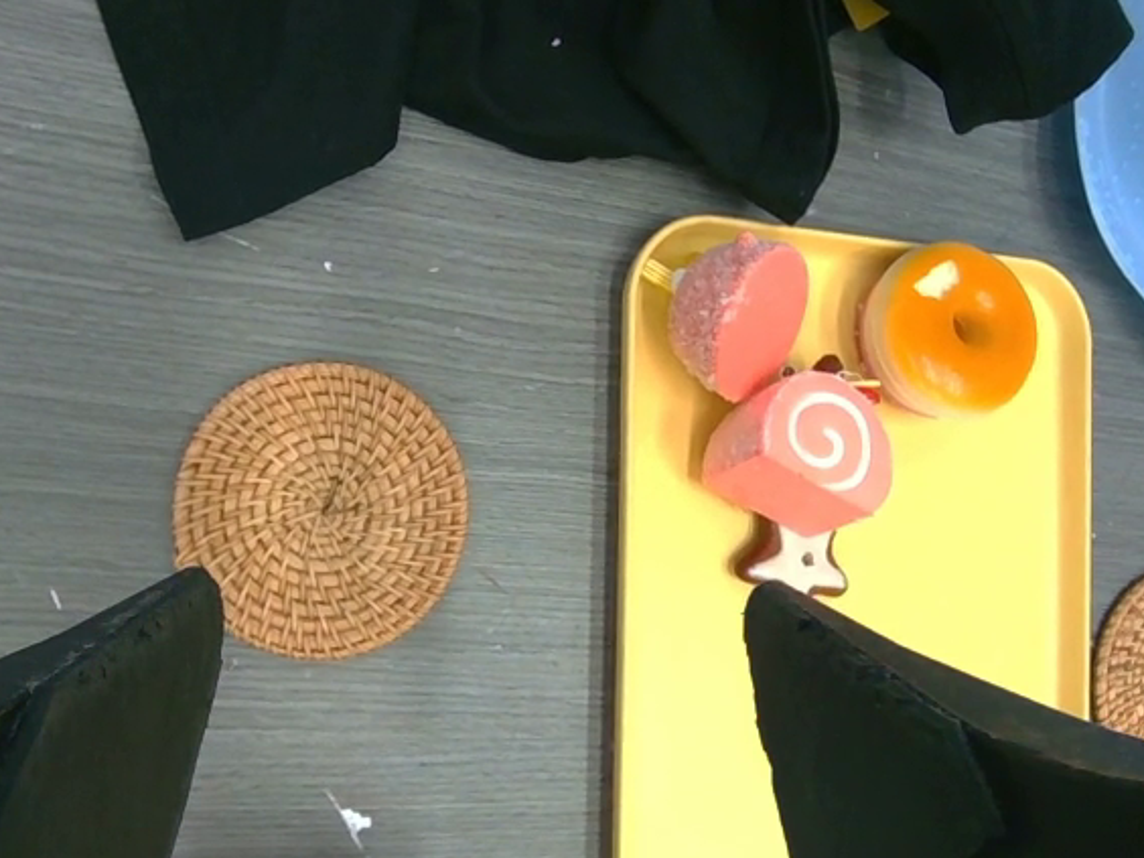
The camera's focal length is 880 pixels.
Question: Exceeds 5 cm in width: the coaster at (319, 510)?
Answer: yes

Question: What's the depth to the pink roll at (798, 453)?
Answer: It's 29.6 cm away.

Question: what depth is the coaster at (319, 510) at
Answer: The depth is 28.8 cm.

